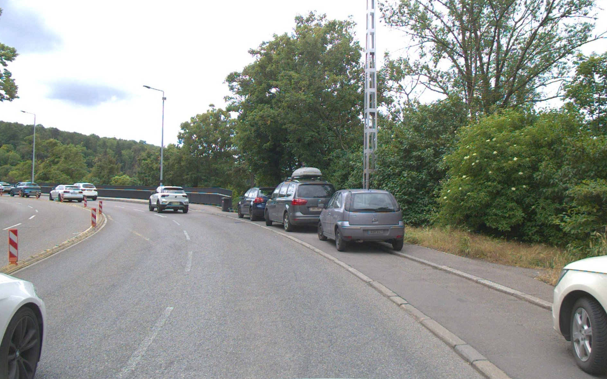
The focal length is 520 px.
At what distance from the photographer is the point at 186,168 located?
2225 inches

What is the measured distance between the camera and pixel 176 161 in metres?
53.1

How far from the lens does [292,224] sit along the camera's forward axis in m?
17.6

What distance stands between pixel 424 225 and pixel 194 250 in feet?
21.2

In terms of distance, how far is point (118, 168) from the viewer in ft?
222

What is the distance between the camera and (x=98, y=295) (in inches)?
299

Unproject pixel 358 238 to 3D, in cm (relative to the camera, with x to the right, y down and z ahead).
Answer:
(130, 110, 1221)

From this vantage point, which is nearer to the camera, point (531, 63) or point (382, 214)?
point (382, 214)

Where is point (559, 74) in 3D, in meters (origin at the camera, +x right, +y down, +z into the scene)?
(11.53, -4.95, 23.33)

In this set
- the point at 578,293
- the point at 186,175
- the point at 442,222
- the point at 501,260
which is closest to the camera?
the point at 578,293

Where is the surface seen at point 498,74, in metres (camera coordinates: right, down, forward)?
(8.68, -4.91, 23.16)

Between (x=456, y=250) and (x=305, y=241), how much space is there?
14.1 feet

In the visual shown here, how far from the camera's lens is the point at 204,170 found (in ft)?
165

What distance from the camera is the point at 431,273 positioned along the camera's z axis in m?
9.22

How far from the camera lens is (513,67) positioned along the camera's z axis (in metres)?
22.7

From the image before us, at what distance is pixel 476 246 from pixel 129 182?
52.0 meters

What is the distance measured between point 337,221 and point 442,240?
2614 mm

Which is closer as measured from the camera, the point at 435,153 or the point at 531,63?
the point at 435,153

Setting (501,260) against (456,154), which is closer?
(501,260)

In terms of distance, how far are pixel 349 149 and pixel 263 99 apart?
475 centimetres

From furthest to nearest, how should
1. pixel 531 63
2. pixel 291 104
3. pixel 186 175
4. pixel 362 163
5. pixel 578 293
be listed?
pixel 186 175 > pixel 531 63 > pixel 291 104 > pixel 362 163 > pixel 578 293

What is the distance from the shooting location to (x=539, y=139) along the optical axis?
12463 mm

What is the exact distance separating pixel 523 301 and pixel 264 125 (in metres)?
18.9
